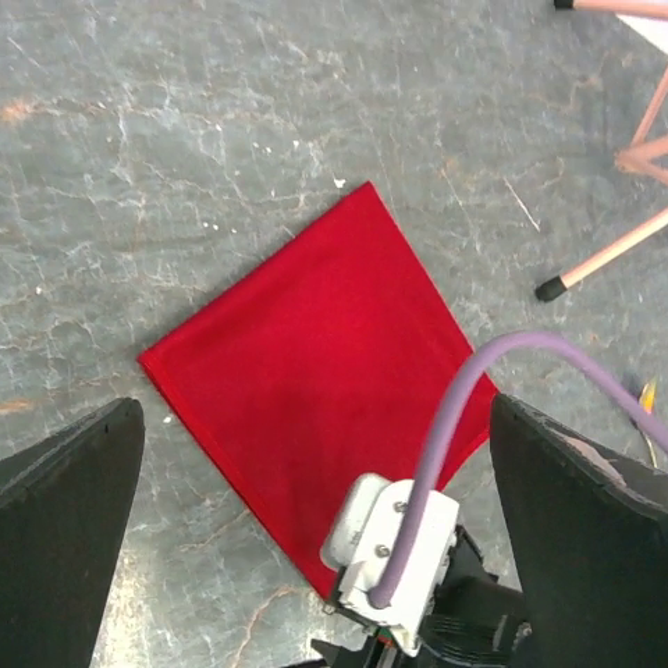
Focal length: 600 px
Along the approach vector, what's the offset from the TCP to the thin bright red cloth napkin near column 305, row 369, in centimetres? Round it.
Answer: 18 centimetres more.
